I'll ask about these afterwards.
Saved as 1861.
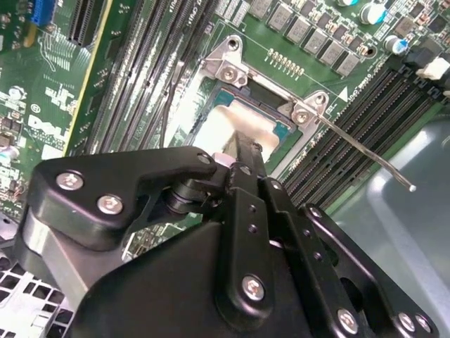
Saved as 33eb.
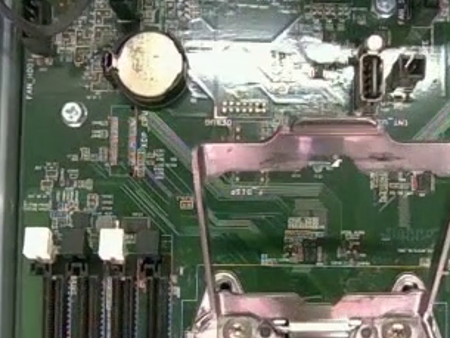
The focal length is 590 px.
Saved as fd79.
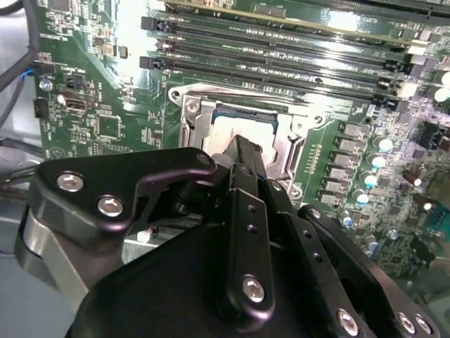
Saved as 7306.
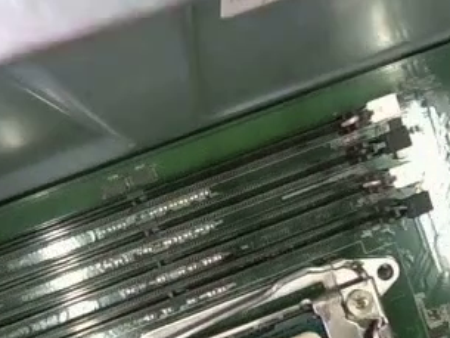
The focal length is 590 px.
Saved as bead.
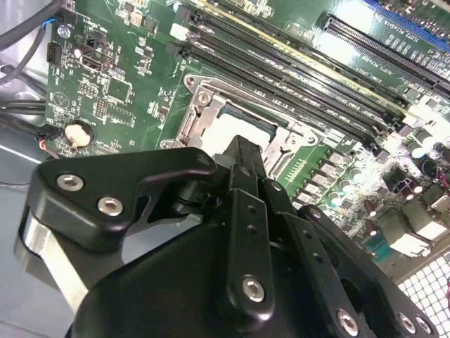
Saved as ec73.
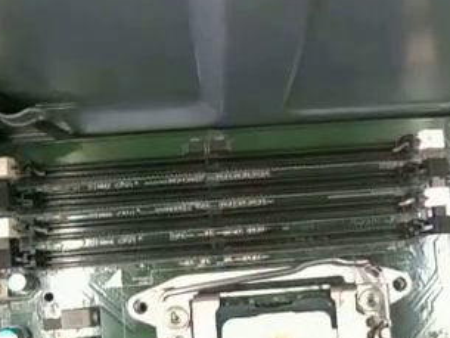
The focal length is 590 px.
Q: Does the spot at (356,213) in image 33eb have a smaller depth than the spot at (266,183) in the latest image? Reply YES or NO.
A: YES.
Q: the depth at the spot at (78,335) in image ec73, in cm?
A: About 20.8 centimetres.
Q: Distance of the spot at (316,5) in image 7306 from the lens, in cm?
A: About 9.9 centimetres.
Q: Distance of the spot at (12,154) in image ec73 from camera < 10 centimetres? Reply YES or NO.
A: NO.
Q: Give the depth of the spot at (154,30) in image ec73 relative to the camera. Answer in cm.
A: About 15.5 centimetres.
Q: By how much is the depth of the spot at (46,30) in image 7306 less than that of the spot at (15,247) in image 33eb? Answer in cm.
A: 14.3 centimetres.
